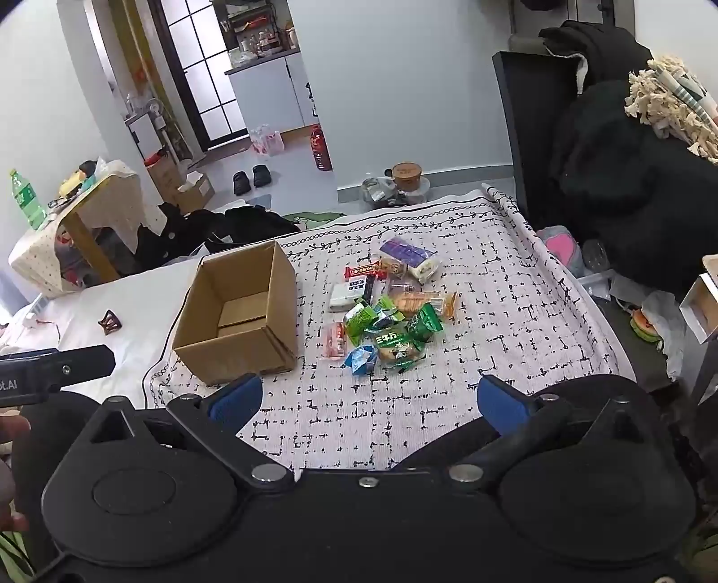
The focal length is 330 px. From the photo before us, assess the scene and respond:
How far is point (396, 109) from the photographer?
1.277 m

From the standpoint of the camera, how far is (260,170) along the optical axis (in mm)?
1887

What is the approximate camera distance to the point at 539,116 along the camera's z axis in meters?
0.425

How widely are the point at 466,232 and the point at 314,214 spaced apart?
111.3 centimetres

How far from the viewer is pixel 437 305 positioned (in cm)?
43.6

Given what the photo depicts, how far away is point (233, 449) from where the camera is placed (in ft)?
0.205

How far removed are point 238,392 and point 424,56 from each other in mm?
1438

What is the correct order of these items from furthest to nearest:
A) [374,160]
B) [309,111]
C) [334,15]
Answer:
[309,111]
[374,160]
[334,15]

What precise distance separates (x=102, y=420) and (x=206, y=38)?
129.80 inches

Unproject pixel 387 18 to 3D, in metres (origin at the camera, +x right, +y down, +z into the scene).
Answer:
(0.071, -1.082, 0.975)

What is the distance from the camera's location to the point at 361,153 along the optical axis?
143.4cm

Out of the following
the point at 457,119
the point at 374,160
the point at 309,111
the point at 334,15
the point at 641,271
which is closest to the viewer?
the point at 641,271

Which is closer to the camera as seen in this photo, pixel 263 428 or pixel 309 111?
pixel 263 428

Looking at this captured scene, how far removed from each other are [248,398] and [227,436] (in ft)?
0.148

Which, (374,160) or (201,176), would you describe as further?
(201,176)

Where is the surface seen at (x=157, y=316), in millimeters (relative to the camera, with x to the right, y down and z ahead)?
(-437, 44, 592)

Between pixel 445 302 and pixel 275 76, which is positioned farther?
pixel 275 76

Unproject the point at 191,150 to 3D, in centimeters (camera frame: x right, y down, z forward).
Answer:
(-170.6, -139.1, 268.6)

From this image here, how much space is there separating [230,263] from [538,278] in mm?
487

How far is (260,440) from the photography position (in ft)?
1.215

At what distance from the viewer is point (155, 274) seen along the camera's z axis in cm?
69.8

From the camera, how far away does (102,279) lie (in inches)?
37.47

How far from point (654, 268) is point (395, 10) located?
127.2 cm
